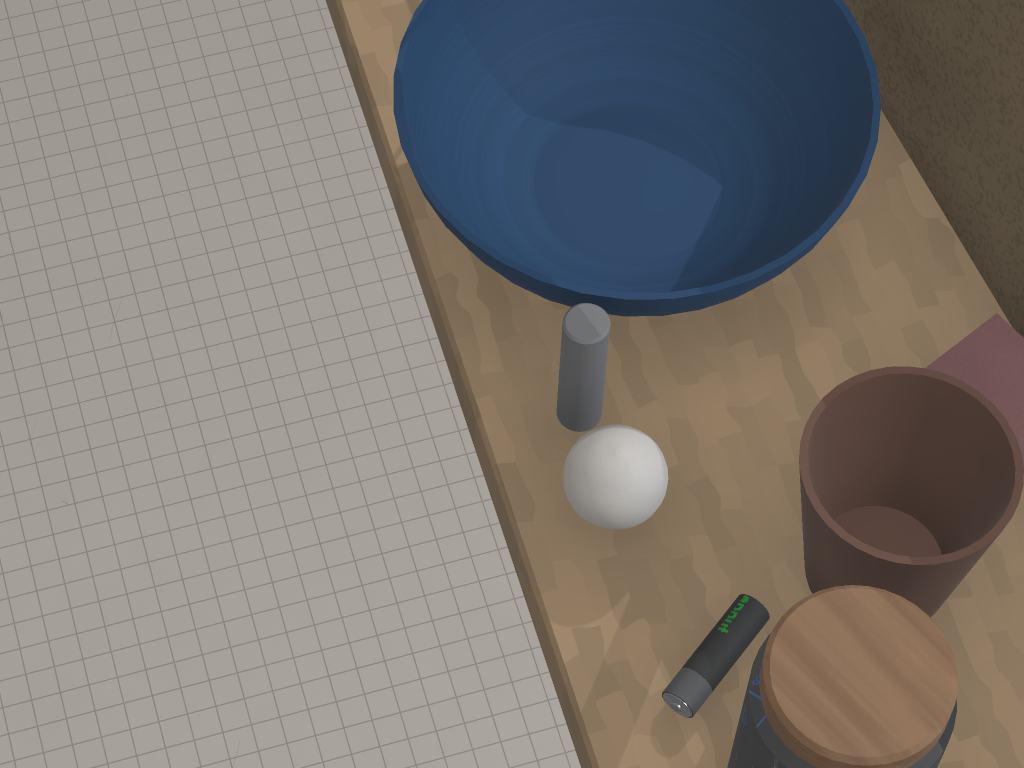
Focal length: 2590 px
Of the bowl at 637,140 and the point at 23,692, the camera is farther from the point at 23,692.
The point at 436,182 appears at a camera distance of 102.0 cm.
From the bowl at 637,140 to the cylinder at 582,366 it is 14.7 cm.
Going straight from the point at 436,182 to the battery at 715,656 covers 22.0 cm.
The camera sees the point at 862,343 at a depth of 103.1 cm.
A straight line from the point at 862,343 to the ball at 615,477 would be 13.6 cm long.
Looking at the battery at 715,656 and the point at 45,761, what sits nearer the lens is the battery at 715,656.
